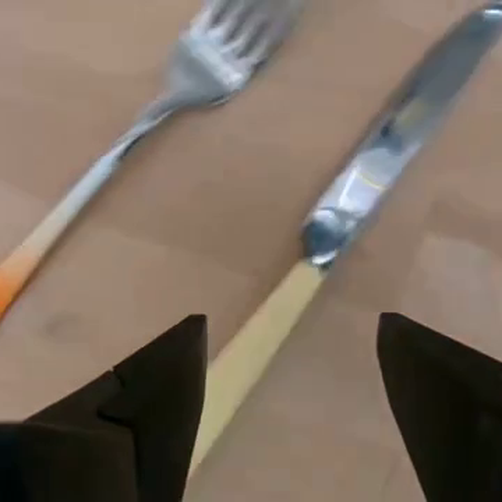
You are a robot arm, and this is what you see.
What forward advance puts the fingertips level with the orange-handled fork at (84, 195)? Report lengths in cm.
5.4 cm more.
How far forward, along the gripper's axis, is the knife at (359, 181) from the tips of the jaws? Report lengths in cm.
It's 5.6 cm.
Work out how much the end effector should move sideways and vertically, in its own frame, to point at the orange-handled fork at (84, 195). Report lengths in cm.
Move the gripper 6.6 cm left and 2.0 cm up.
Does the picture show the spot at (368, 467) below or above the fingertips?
In the picture, the spot at (368, 467) is below the fingertips.
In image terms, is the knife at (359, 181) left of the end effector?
no
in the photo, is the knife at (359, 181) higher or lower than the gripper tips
In the photo, the knife at (359, 181) appears higher than the gripper tips.
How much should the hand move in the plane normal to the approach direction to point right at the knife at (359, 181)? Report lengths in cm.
The sideways and vertical offset from the gripper's axis to the knife at (359, 181) is 2.7 cm right and 2.5 cm up.
